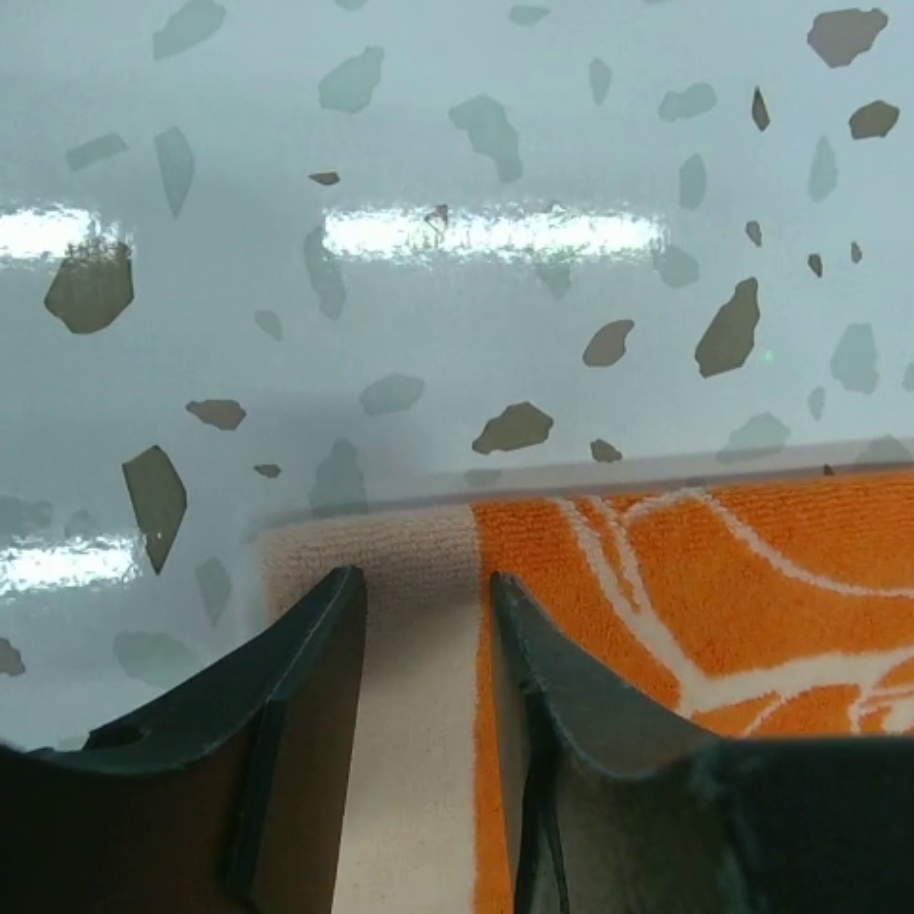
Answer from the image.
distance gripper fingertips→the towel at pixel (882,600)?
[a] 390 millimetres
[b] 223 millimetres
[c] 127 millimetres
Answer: [c]
